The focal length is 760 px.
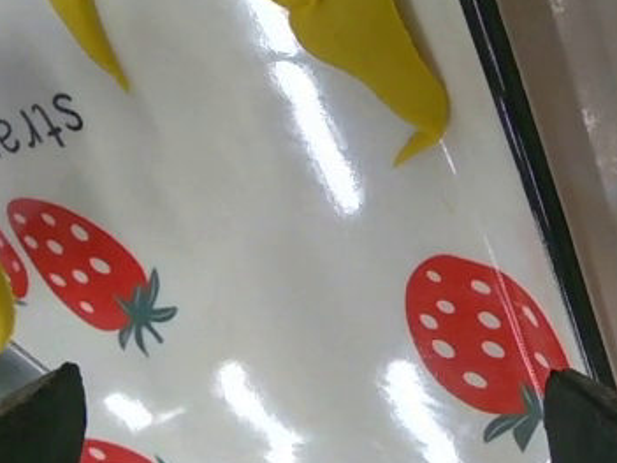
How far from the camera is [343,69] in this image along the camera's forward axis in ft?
0.530

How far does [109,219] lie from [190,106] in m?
0.055

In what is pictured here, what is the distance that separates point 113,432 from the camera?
29.9 centimetres

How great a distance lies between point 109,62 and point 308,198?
61 millimetres

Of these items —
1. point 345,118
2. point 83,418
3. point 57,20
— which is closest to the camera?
point 83,418

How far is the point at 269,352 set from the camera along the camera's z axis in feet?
0.759

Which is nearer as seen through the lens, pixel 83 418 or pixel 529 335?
pixel 83 418

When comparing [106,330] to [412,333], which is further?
[106,330]

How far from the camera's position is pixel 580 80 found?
0.151 meters

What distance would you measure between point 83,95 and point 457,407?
0.133 metres

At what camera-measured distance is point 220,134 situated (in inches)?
7.64

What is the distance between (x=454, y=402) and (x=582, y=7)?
11.0cm

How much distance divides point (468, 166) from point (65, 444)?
100 mm

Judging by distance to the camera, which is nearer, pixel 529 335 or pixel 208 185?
pixel 529 335

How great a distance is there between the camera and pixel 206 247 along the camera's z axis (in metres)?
0.219

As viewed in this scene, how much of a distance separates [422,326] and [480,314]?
1.7cm

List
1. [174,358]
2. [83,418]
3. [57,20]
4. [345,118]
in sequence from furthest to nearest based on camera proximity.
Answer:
[174,358], [57,20], [345,118], [83,418]

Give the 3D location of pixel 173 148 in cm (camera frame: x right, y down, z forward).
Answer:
(-3.6, -2.1, 20.4)

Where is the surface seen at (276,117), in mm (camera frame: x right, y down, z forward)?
(-7, -27, 184)

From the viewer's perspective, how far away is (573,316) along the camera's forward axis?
0.160 meters

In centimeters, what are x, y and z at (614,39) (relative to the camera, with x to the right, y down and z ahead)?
(5.8, -3.6, 14.4)

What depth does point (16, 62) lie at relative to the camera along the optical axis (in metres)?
0.212

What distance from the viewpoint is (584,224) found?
0.167 metres
